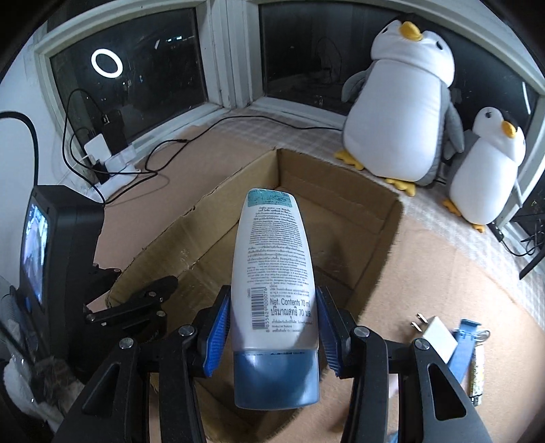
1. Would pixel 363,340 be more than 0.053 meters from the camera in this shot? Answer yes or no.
Yes
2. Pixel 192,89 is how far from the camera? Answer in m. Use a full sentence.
The depth of pixel 192,89 is 0.420 meters.
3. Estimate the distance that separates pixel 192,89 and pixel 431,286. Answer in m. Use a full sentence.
Pixel 192,89 and pixel 431,286 are 0.639 meters apart.
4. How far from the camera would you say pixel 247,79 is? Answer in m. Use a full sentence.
Pixel 247,79 sits 0.434 meters from the camera.
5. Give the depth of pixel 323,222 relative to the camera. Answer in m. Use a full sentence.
In camera coordinates, pixel 323,222 has a depth of 0.245 meters.
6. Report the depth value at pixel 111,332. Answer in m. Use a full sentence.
From the viewpoint of this photo, pixel 111,332 is 0.099 meters away.
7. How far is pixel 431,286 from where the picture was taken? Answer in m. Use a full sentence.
From the viewpoint of this photo, pixel 431,286 is 0.194 meters away.
